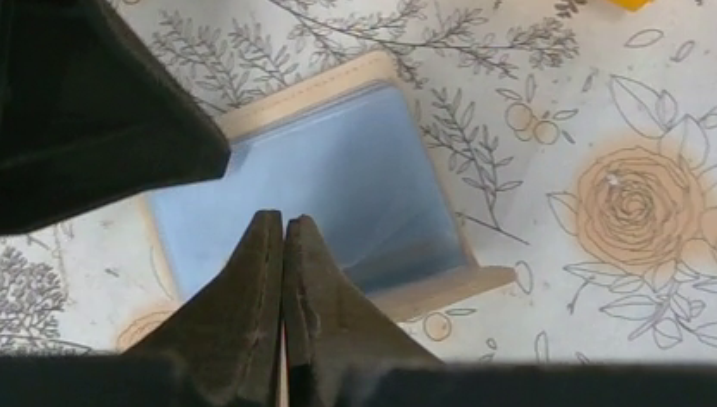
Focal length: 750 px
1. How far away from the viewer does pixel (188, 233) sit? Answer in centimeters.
26.3 centimeters
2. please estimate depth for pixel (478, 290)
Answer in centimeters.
25.0 centimeters
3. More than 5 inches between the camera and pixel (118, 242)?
yes
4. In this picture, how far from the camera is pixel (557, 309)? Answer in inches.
10.1 inches
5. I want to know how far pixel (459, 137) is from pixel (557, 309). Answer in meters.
0.066 meters
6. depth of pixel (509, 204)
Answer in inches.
10.2 inches
